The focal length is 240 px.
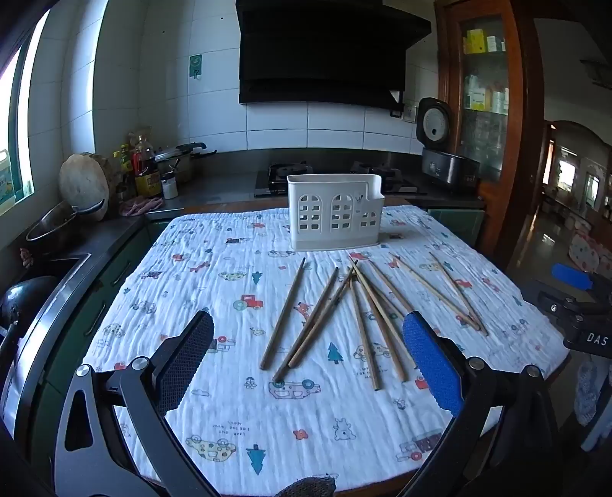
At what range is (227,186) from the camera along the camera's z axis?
962mm

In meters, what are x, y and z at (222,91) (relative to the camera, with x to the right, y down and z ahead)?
(-0.451, -0.818, 0.980)

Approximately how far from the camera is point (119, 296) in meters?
0.327

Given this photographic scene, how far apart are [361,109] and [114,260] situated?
1.348 m

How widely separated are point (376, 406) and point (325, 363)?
0.262 ft

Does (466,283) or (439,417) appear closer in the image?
(439,417)

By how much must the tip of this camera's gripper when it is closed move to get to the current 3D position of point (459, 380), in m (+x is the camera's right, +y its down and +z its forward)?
(0.049, 0.009, -0.074)

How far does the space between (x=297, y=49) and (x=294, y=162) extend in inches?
24.77

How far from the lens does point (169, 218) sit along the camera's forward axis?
2.470 ft

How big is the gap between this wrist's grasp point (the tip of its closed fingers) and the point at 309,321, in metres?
0.186

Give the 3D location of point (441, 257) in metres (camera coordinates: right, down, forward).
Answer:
(0.286, 0.023, 0.453)

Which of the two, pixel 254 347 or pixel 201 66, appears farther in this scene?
pixel 201 66

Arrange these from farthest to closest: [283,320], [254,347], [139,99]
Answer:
[139,99], [283,320], [254,347]

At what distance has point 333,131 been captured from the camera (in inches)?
47.01

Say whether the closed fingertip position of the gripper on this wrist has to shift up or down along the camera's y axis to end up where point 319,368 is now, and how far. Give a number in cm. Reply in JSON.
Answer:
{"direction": "down", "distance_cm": 10.5}

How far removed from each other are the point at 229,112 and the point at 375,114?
0.811 metres

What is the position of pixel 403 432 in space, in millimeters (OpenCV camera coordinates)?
(95, 186, 168)

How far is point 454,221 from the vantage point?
93.2 centimetres

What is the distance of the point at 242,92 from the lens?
961 mm

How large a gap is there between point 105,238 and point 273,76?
1007mm

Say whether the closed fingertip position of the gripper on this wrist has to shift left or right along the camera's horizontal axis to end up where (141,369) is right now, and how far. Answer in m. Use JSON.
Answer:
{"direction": "left", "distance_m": 0.057}

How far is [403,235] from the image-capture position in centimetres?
54.8

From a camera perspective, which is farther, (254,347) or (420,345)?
(254,347)

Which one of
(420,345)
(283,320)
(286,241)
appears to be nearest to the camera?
(420,345)

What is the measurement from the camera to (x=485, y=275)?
395 mm

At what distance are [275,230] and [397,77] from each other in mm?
1139

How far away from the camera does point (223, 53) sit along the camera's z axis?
2.834 feet
